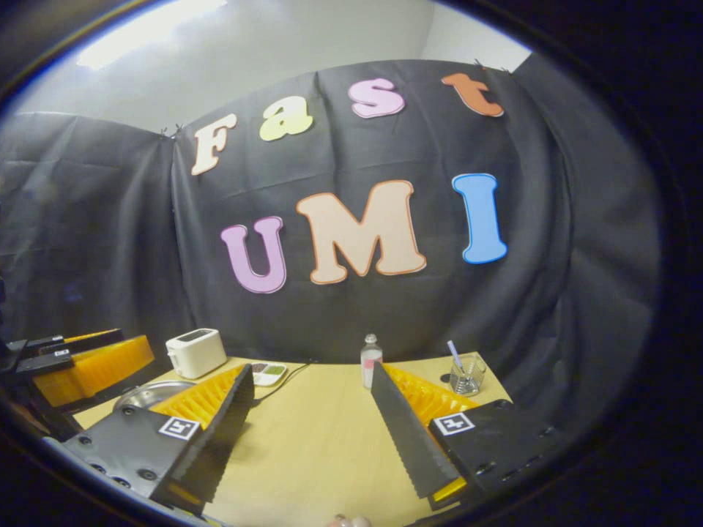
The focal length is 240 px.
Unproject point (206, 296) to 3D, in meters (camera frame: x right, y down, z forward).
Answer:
(-0.590, 0.151, 0.814)

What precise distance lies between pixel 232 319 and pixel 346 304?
1.535ft

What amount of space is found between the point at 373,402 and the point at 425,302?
36.2 cm

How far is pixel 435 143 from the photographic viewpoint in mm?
625

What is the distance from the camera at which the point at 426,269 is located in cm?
67.7

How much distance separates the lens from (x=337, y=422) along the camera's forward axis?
0.42 meters

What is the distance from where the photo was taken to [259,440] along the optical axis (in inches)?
13.31

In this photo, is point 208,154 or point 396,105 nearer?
point 396,105

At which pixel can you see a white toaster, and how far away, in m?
[195,351], 0.583 m

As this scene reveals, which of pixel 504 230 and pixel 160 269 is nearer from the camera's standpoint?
pixel 504 230

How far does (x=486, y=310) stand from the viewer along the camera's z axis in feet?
2.17

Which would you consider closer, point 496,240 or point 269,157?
point 496,240

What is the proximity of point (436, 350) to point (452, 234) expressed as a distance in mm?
427

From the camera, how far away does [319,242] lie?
71.4 centimetres

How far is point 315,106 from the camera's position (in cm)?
66.2

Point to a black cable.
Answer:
(296, 370)

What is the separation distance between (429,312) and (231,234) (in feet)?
2.44

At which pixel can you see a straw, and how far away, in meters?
(455, 353), 0.518 meters

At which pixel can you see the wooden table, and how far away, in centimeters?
(310, 446), 33.5 centimeters

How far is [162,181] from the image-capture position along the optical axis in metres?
0.72

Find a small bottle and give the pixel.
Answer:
[370,361]

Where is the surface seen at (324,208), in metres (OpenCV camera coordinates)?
(-0.078, -0.194, 0.699)
